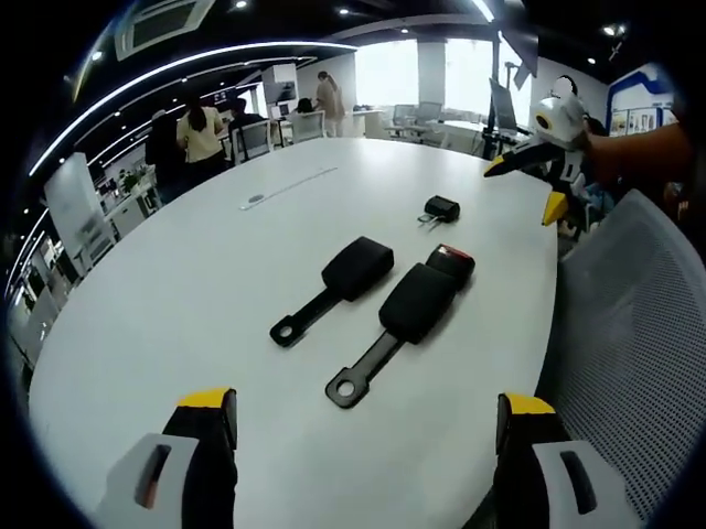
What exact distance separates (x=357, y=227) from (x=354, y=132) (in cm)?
397.7

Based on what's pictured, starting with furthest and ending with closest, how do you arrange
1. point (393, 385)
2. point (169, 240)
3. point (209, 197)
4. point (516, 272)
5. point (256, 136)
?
point (256, 136) > point (209, 197) > point (169, 240) > point (516, 272) > point (393, 385)

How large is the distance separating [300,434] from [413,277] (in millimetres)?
174

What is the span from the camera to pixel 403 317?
20.3 cm

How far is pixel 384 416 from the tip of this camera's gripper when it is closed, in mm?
67

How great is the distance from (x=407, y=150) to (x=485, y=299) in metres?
0.666

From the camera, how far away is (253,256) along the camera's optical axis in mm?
312

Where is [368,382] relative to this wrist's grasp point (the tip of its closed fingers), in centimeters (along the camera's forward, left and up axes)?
(6.7, -0.1, -2.7)

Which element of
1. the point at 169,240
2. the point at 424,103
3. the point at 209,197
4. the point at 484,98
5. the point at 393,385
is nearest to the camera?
the point at 393,385

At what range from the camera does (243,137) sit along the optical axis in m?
1.749

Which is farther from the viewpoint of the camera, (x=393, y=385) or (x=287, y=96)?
(x=287, y=96)

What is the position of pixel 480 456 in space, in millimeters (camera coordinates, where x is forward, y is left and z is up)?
(127, -90, -137)

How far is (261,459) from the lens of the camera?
0.437 ft

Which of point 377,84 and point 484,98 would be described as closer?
point 484,98

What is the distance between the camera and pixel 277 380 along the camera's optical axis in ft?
0.607

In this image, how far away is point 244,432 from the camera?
0.148m

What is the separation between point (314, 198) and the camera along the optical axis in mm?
428

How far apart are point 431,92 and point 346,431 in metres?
4.559

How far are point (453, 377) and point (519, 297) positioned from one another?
0.136 m

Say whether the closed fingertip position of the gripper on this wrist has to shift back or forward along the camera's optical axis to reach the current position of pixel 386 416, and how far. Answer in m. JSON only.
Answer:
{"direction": "forward", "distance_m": 0.046}

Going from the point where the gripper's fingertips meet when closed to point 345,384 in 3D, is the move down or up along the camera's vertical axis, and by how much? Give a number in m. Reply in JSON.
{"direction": "down", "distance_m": 0.026}

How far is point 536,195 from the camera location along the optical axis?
18.27 inches

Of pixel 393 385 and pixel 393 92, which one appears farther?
pixel 393 92

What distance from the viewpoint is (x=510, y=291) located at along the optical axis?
24.2cm

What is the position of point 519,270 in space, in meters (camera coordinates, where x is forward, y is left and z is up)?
(0.267, -0.209, 0.014)

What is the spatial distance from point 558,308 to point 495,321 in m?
0.126

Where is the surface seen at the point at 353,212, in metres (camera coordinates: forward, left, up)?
(0.380, 0.017, 0.115)
